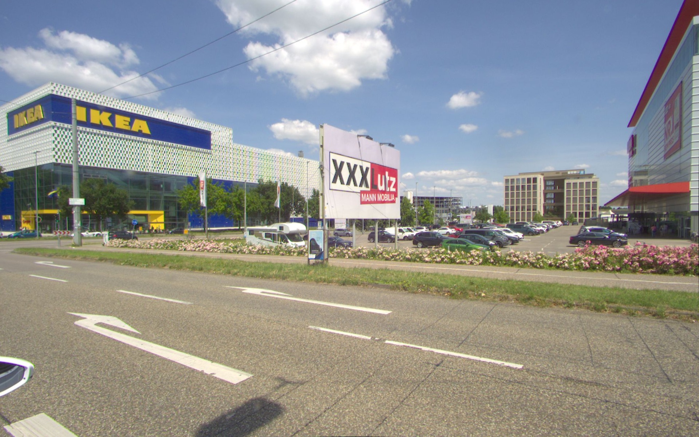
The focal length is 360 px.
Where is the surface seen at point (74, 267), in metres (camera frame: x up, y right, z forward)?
(-1.58, -10.81, 14.05)

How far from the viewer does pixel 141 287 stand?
907 centimetres

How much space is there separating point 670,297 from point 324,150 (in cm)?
1307

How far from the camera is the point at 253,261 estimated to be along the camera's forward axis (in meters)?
13.4

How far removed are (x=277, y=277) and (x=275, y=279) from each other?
20 centimetres

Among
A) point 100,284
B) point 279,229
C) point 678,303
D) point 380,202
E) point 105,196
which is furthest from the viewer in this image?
point 105,196

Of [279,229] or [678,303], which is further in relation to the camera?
[279,229]

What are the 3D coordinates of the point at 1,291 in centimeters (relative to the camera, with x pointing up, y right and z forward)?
(-151, -819, 841)

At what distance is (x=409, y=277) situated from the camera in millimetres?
9057

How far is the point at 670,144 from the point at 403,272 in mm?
62292

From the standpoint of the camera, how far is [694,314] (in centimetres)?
578

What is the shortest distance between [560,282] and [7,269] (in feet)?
59.2

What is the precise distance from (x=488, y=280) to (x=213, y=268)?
348 inches

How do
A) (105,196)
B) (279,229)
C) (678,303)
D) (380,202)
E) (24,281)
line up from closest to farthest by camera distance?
(678,303), (24,281), (380,202), (279,229), (105,196)

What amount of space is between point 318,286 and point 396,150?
602 inches

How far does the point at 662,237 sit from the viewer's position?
48696 millimetres

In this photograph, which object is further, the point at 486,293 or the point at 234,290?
the point at 234,290

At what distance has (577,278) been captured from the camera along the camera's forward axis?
941cm

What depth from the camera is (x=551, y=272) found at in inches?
423

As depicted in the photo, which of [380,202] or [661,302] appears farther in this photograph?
[380,202]

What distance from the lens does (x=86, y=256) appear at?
17.9 m

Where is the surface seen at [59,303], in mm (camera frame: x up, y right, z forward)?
(-1499, -5767, 7107)

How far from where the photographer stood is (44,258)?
17.9 m
